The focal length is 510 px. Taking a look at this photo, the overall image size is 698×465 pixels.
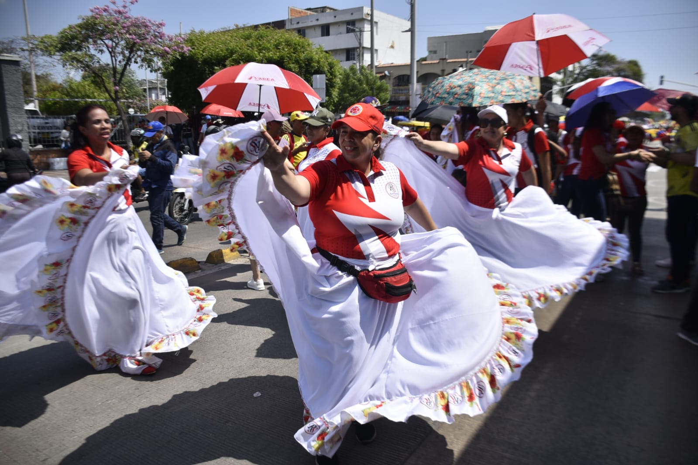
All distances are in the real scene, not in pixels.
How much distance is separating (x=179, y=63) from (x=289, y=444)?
2302cm

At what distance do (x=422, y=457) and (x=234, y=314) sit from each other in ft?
9.55

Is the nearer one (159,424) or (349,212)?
(349,212)

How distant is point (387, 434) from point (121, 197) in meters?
2.59

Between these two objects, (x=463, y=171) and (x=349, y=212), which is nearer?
(x=349, y=212)

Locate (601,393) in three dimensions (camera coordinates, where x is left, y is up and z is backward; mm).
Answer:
(-1778, -1134, -3574)

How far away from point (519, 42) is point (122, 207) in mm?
4556

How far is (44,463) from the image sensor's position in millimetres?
2926

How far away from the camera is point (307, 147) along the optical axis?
5.47 metres

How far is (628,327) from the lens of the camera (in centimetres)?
476

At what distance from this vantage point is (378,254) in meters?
2.75

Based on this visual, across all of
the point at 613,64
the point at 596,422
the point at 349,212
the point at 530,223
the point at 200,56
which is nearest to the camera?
the point at 349,212

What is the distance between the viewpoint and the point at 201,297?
4492mm

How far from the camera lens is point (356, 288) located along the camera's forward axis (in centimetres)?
271

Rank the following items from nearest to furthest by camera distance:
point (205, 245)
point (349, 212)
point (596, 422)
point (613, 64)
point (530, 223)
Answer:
point (349, 212) → point (596, 422) → point (530, 223) → point (205, 245) → point (613, 64)

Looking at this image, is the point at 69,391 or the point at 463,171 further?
the point at 463,171

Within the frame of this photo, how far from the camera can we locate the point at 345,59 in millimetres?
67750

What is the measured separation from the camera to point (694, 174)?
416cm

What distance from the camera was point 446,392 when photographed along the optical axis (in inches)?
102

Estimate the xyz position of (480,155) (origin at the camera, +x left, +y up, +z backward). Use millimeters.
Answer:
(-1126, 654, -4332)

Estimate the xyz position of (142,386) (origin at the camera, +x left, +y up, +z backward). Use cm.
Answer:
(154, -115, -378)

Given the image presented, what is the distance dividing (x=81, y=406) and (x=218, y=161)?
7.10 feet

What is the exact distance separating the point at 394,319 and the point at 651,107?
6.30 metres
